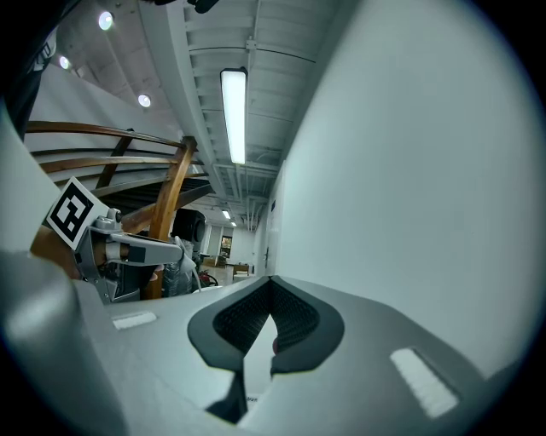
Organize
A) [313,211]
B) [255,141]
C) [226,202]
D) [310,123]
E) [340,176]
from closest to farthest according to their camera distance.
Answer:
1. [340,176]
2. [313,211]
3. [310,123]
4. [255,141]
5. [226,202]

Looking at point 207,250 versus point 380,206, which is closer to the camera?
point 380,206

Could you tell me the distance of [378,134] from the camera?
0.246 meters

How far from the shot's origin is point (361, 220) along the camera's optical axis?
0.306m

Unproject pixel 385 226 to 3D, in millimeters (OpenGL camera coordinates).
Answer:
(250, -26, -231)

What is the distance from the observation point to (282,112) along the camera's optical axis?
1173 mm

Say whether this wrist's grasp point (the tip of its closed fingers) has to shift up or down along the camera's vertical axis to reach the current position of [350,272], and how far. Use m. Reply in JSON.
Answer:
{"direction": "down", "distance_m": 0.107}

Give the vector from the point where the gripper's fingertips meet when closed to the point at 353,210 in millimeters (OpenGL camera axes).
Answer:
(246, 67, -234)

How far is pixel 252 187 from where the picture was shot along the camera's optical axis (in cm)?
260.6

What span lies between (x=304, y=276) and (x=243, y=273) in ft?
12.535

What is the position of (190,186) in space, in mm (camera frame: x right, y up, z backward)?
(-1995, 704, -2842)

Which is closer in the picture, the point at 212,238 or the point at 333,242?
the point at 333,242

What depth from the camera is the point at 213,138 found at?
1.584 metres

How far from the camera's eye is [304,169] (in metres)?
0.773

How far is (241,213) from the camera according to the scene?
3.673 meters

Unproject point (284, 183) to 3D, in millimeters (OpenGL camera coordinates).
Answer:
(132, 331, -1310)

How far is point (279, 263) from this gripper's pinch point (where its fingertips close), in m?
1.060

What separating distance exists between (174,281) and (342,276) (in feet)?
6.146

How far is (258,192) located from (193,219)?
1.452 metres

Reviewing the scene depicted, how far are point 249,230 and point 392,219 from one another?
3930mm

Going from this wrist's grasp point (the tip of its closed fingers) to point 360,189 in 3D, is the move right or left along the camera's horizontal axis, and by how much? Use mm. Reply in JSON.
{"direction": "right", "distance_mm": 257}

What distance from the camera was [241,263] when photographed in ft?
12.935

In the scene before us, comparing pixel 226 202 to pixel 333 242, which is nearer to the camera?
pixel 333 242

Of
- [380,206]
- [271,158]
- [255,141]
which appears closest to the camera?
[380,206]

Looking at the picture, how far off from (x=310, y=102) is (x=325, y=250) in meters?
0.999

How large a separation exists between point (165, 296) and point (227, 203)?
2.606m

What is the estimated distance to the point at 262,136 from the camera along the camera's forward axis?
60.05 inches
